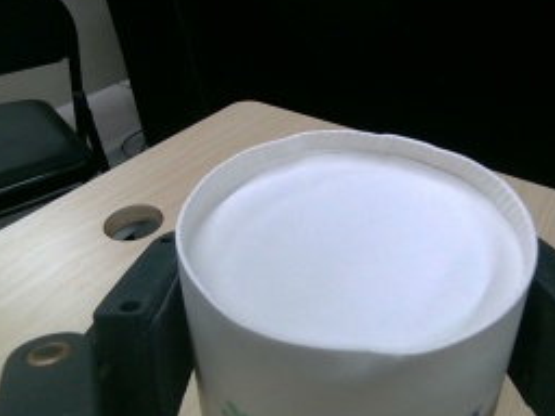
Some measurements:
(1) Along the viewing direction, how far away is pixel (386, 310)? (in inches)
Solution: ~2.7in
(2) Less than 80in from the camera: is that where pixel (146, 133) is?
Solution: yes
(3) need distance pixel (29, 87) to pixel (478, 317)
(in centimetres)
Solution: ~175.0cm
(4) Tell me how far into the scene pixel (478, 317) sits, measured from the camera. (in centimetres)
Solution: ~6.6cm
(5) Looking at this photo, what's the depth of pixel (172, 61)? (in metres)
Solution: ~1.463m
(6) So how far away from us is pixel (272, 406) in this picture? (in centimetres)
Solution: ~6.6cm
